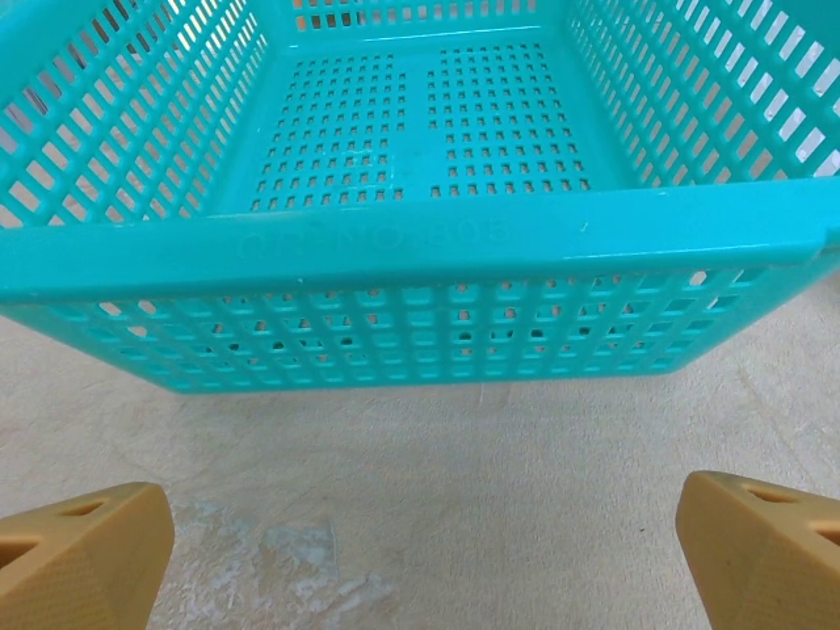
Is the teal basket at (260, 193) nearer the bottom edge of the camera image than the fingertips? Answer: Nope.
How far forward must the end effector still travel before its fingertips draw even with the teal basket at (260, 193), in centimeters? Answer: About 19.2 centimeters.
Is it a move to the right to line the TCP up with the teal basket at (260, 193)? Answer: Nope.
